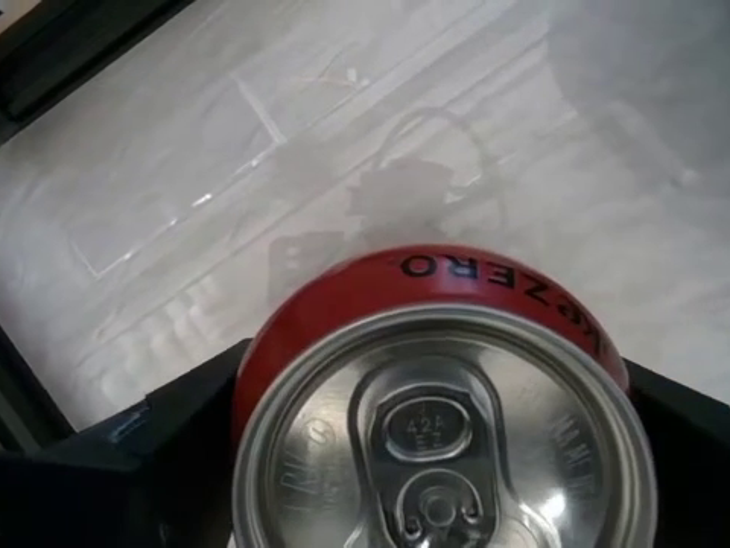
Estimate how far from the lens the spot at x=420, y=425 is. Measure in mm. roughly 70mm
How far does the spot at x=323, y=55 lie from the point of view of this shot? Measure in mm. roughly 183mm
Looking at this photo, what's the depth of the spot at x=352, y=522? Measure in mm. roughly 70mm
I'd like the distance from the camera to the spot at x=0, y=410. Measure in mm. roughly 191mm
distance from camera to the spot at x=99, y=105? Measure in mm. roughly 189mm
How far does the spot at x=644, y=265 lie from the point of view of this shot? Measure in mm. roughly 187mm
